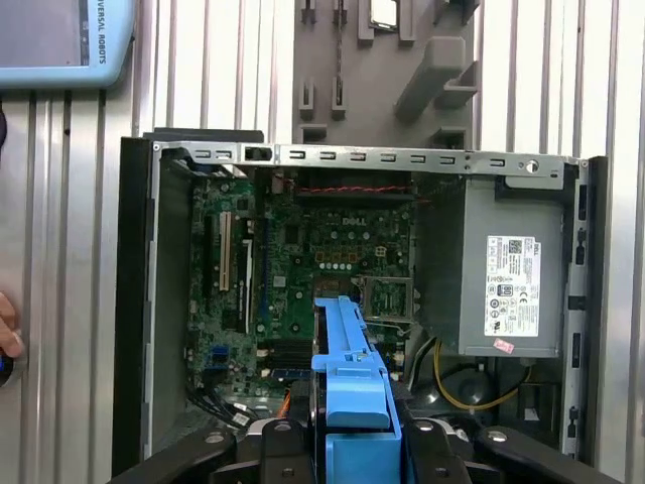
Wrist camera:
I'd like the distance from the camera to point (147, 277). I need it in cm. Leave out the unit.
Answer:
29.3
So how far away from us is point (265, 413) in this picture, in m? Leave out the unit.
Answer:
0.429
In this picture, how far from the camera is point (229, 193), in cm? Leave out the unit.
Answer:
44.4
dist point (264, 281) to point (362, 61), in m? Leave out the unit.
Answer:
0.274
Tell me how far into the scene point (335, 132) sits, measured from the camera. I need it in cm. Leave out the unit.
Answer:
45.5
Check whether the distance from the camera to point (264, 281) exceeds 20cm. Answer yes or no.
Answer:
yes
